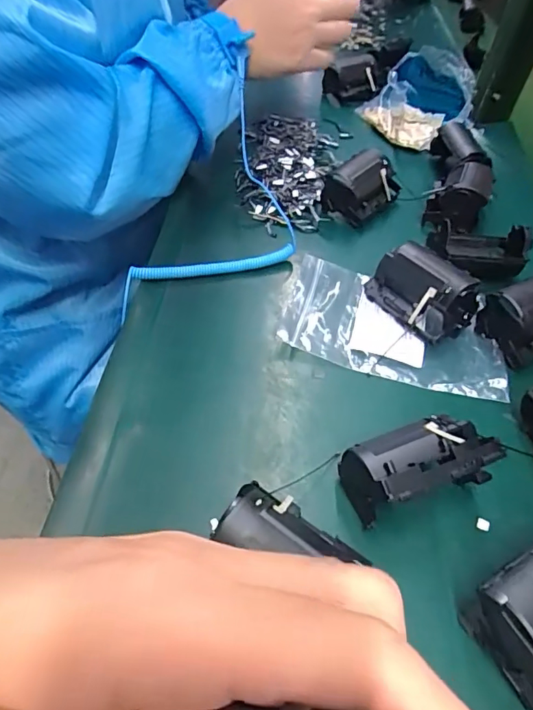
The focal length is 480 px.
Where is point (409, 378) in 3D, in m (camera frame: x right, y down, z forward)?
(0.095, 0.015, 0.320)

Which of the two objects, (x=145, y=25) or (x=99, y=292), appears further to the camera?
(x=99, y=292)

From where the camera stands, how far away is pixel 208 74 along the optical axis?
38.7 centimetres

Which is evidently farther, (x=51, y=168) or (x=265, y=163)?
(x=265, y=163)

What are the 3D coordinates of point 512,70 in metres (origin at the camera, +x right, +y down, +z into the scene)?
(0.277, -0.320, 0.530)

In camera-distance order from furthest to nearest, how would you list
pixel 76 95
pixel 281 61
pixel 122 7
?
pixel 281 61, pixel 122 7, pixel 76 95

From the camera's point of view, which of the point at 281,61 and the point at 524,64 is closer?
the point at 281,61

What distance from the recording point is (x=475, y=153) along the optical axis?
18.18 inches

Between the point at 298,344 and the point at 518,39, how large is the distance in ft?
1.451

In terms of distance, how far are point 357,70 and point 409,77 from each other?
0.262ft

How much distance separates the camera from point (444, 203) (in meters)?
0.422

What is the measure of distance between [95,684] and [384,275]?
32.1 centimetres

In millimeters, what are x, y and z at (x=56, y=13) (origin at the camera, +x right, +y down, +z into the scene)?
(-124, -202, 279)

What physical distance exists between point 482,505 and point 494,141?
0.449m

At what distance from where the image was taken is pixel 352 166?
422 mm

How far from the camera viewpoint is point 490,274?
1.254ft

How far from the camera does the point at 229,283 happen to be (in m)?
0.372

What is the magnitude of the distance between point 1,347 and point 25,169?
21.3 centimetres

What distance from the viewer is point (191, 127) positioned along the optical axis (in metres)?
0.402

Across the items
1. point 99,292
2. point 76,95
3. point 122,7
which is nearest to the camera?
point 76,95

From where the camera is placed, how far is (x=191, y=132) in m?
0.405

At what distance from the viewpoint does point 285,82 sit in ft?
2.033

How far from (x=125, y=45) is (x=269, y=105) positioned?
0.282 metres
